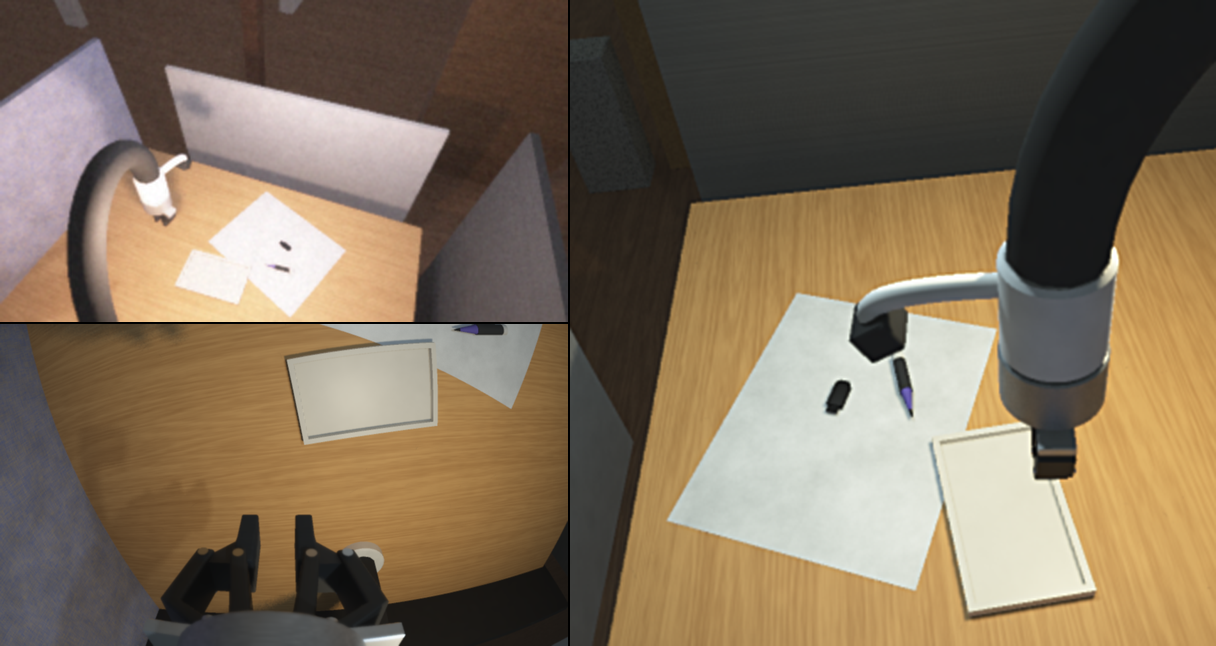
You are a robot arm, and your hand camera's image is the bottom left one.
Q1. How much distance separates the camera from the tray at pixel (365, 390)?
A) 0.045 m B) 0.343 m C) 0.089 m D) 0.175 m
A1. B

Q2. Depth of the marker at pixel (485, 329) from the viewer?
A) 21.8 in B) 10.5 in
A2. B

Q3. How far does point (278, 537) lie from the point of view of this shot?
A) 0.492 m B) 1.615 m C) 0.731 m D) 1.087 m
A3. A

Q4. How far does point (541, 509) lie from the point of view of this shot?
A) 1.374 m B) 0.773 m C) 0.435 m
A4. C

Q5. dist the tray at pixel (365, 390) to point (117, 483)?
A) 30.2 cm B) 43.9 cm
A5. B

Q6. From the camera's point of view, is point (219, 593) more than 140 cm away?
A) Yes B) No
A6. B

